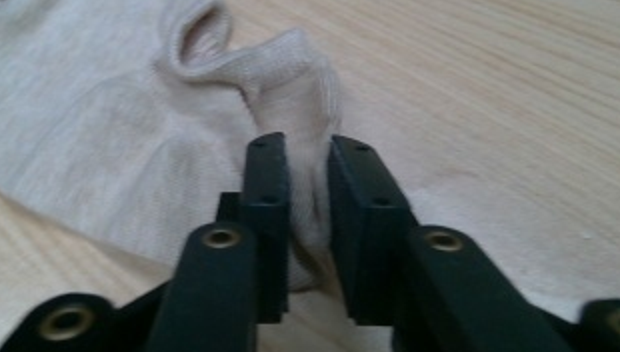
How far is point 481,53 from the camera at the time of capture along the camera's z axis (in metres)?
0.135

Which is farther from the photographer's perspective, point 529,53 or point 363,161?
point 529,53

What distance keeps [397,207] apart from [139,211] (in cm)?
5.4

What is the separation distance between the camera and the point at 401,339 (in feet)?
0.236

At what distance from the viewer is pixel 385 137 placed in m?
0.122

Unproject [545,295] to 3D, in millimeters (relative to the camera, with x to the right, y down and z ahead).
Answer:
(53, 27, 105)

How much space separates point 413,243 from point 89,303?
49 millimetres

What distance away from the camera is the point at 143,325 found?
6.3cm

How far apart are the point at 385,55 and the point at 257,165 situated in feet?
0.224

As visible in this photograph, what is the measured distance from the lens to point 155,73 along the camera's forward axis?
0.110 m

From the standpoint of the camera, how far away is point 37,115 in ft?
0.344

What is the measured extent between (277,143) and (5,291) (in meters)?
0.077

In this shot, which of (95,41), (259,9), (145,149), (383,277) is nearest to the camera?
(383,277)

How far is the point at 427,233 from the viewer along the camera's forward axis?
7.3 centimetres

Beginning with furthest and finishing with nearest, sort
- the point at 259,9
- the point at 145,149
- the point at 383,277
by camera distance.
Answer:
the point at 259,9
the point at 145,149
the point at 383,277

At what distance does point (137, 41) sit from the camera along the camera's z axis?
0.119 m

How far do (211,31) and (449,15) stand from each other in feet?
0.249

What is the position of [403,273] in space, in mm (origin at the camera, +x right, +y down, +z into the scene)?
(15, 15, 71)

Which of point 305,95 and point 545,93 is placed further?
point 545,93

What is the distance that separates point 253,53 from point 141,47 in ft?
0.115

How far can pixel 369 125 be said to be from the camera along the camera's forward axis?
0.123 m

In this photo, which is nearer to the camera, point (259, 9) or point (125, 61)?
point (125, 61)

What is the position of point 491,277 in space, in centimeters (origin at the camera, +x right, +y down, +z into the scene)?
(2.5, 1.4, 6.4)
